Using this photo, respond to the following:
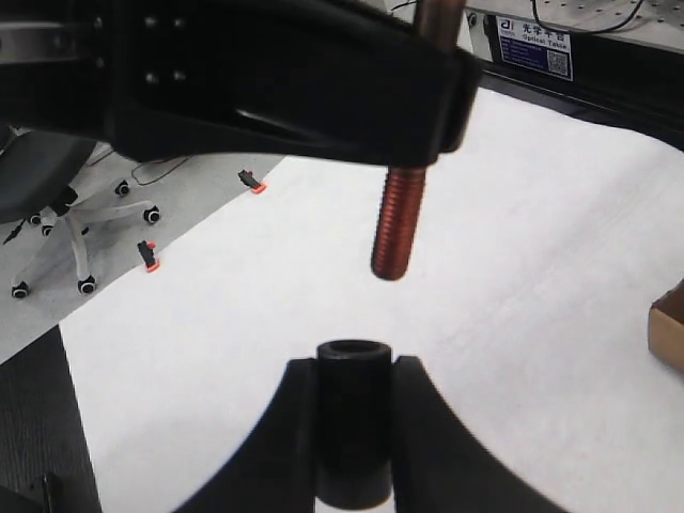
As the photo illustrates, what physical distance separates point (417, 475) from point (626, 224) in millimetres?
418

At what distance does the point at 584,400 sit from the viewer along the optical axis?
35.0 centimetres

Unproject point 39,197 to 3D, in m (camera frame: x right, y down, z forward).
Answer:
(-1.043, -0.123, 1.791)

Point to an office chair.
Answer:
(42, 214)

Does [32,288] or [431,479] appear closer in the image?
[431,479]

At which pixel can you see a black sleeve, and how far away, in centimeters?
(355, 412), 10.4 centimeters

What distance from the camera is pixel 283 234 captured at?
1.987 feet

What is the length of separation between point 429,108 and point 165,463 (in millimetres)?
449

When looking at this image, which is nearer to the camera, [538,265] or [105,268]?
[538,265]

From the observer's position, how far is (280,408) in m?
0.094

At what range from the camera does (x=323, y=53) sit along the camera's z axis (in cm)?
10.1

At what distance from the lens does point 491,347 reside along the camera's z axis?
1.318ft

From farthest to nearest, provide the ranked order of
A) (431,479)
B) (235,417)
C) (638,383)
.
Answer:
(235,417)
(638,383)
(431,479)

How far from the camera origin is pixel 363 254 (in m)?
0.532

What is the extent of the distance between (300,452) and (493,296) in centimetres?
37.3

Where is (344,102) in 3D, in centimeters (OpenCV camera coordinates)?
(-0.1, -2.6, 10.5)

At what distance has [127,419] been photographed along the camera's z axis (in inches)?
19.93

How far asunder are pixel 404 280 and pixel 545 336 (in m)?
0.140

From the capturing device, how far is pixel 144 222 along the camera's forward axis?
86.84 inches
